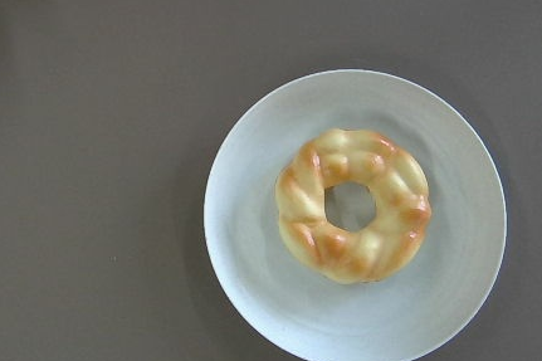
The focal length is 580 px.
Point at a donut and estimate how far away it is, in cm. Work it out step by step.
Location: (342, 155)
Opposite edges: (289, 162), (417, 250)
Size in pixels = sqrt((417 - 289)^2 + (250 - 162)^2) = 155 px
Physical size ≈ 10.1 cm
Depth = focal length * physical size / size in pixels = 580 * 10.1 / 155 = 37.8 cm
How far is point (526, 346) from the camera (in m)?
0.399
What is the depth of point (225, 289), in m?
0.395
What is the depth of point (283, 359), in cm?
40.9
